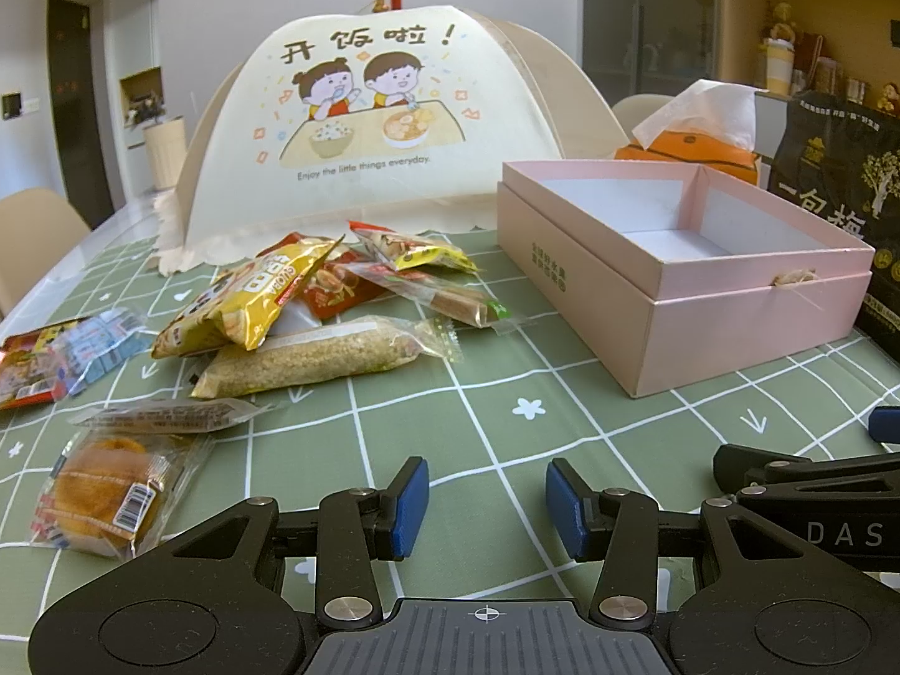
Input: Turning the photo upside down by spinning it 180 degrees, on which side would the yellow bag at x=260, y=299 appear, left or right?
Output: Right.
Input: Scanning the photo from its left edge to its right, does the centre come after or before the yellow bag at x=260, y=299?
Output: After.
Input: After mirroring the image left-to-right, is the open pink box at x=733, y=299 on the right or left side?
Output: Left.
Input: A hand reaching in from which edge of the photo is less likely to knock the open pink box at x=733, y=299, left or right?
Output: Left.
